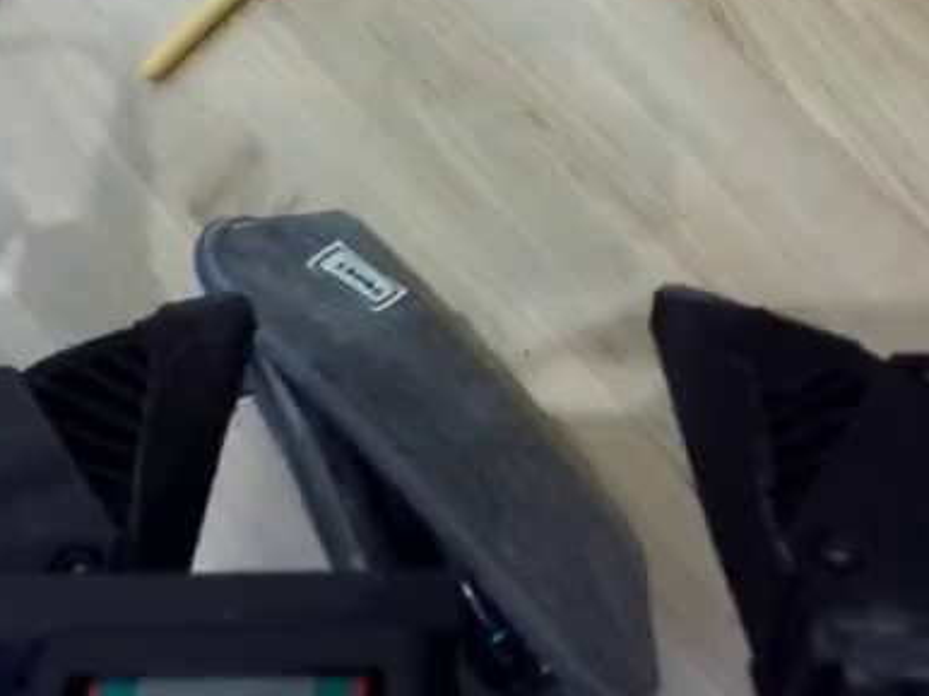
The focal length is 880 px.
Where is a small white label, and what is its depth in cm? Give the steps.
Position in the image: (335, 261)
Edges: (320, 250), (393, 305)
Size in pixels = √((393 - 320)² + (305 - 250)²) = 91 px
Physical size ≈ 3.8 cm
Depth = focal length × physical size / size in pixels = 880 × 3.8 / 91 = 36.7 cm
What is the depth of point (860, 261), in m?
0.353
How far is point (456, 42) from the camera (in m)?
0.396
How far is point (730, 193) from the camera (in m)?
0.366
